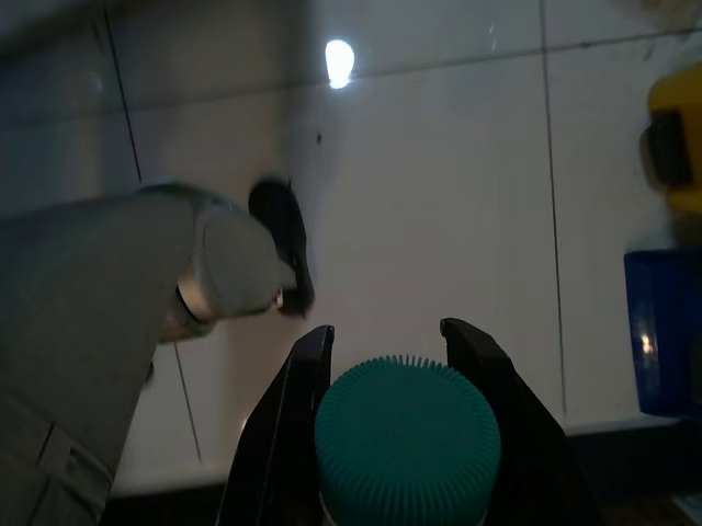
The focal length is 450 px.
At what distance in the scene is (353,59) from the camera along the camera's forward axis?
60.7 centimetres

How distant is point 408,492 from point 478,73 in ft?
2.111

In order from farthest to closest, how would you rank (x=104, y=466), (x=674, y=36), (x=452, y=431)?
(x=674, y=36) → (x=104, y=466) → (x=452, y=431)

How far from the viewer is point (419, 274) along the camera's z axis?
2.137 feet

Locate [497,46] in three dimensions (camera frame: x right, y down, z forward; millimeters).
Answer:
(199, -289, 608)

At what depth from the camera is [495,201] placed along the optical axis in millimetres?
638

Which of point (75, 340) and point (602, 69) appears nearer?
point (75, 340)

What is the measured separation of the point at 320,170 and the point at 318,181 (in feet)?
0.051

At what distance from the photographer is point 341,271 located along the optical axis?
25.42 inches

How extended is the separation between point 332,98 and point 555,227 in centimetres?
36.8

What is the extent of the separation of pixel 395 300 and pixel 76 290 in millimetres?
528

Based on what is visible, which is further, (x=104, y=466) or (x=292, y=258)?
(x=292, y=258)

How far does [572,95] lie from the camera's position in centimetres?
61.7

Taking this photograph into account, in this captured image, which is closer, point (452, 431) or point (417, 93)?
point (452, 431)

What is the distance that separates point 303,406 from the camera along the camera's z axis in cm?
7.5

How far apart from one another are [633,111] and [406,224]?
1.152 feet

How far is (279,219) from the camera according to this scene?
61.0cm

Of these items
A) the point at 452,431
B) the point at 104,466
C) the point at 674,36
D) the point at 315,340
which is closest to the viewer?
the point at 452,431

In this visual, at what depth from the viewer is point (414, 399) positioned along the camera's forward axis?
0.238ft

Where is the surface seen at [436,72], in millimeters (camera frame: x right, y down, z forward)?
(115, -254, 611)

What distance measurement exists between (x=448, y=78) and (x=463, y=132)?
7.6 centimetres

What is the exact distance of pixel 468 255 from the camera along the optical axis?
0.649m

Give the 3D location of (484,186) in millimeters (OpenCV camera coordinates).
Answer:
(188, -101, 634)
